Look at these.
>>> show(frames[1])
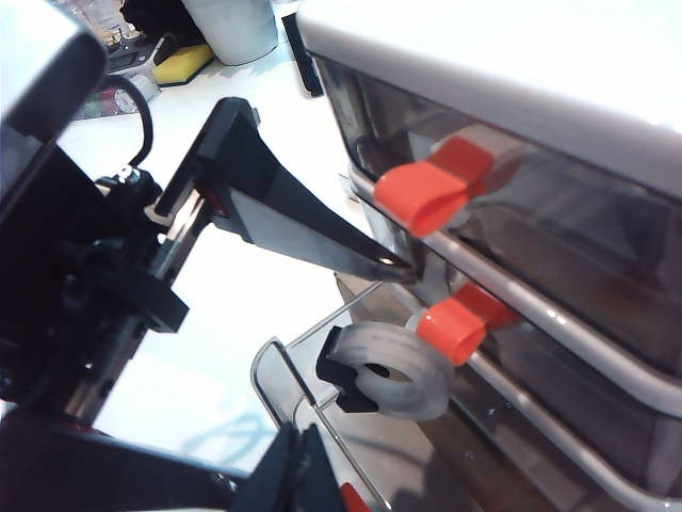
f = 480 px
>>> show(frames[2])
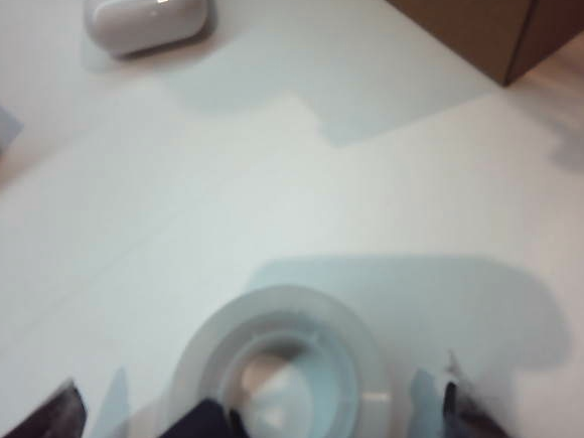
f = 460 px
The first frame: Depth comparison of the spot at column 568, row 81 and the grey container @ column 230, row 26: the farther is the grey container @ column 230, row 26.
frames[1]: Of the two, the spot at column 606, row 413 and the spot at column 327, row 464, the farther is the spot at column 606, row 413.
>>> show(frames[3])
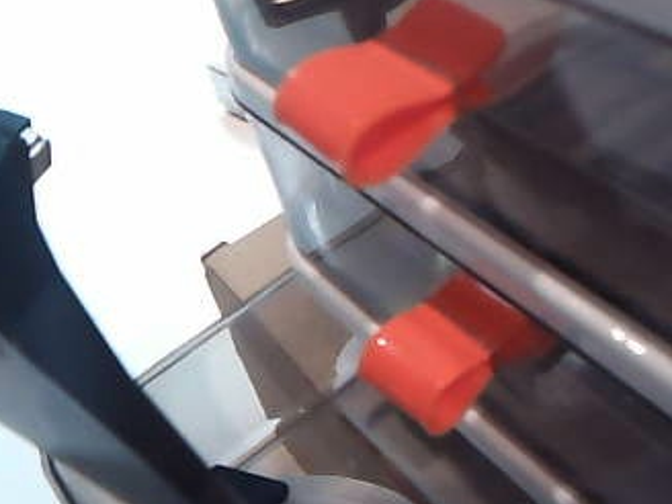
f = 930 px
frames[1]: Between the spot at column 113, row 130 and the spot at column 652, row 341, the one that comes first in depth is the spot at column 652, row 341.
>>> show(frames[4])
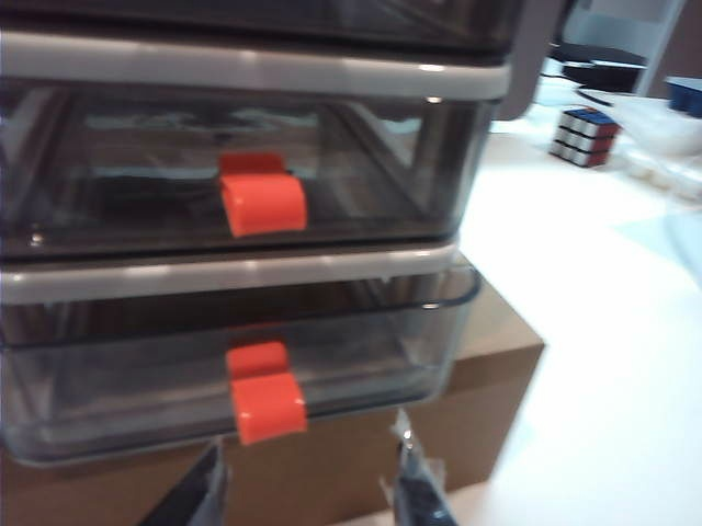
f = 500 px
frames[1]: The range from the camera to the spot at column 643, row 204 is 7.1 centimetres.
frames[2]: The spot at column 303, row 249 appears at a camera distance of 13.2 centimetres.
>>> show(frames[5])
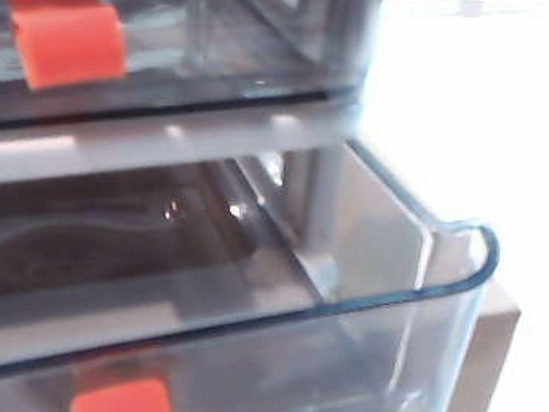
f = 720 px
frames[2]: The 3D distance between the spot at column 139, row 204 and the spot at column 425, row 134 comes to 9.4 centimetres.
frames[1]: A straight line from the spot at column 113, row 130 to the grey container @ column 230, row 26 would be 27.0 centimetres long.
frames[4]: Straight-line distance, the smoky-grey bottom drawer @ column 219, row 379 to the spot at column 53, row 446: 4.7 centimetres.
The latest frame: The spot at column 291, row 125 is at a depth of 14.5 centimetres.
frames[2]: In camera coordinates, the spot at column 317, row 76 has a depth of 16.1 centimetres.
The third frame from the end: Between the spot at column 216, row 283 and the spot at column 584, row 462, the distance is 16.0 centimetres.
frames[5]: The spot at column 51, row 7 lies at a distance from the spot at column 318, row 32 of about 5.1 centimetres.
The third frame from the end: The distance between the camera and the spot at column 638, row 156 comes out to 9.3 centimetres.
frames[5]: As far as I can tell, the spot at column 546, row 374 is 30.9 centimetres from the camera.
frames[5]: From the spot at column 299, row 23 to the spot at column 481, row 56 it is 53.9 centimetres.
